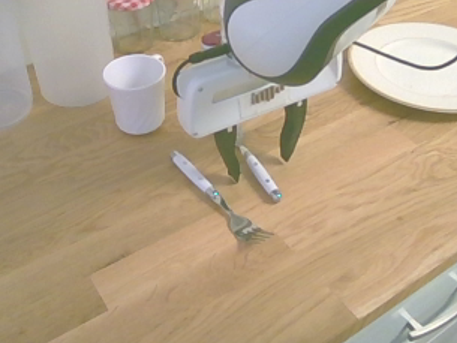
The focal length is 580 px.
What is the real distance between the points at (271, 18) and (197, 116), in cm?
20.8
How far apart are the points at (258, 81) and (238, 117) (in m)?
0.046
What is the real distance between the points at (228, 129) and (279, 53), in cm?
22.9
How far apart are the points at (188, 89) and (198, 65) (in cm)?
2.7
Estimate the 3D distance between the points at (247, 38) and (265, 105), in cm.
21.2
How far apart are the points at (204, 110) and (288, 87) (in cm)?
10.5
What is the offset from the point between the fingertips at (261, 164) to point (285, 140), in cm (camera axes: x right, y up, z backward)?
3.1, 3.0, -0.7
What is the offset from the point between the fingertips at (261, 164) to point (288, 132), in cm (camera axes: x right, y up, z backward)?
3.3, 4.0, 0.8
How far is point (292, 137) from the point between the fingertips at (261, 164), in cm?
5.4
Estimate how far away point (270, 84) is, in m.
0.645
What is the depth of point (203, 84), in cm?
59.9
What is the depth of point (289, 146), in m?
0.736
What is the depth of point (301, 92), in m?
0.674
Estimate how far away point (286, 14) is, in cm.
42.9
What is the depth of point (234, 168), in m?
0.700
